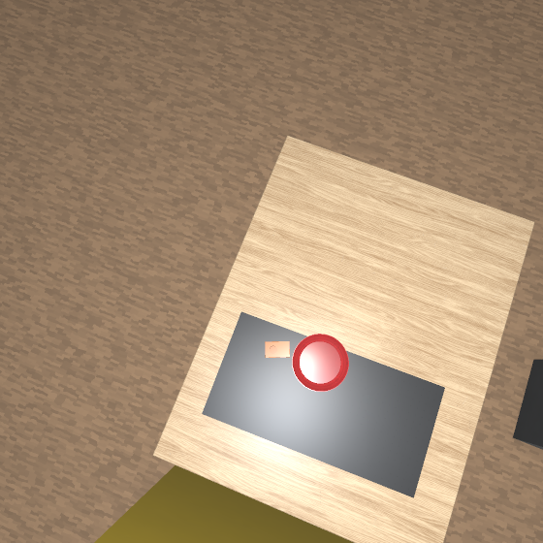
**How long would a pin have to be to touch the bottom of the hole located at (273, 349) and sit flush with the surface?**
around 1.4 cm

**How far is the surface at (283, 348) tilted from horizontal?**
around 0°

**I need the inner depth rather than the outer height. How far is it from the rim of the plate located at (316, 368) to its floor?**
around 0.9 cm

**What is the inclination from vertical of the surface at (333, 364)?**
around 90°

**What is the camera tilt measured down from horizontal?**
around 78°

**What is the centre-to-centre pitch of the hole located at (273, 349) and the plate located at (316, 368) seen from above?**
around 12.3 cm

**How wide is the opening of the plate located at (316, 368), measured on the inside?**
around 14.1 cm

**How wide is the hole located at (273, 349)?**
around 2.0 cm

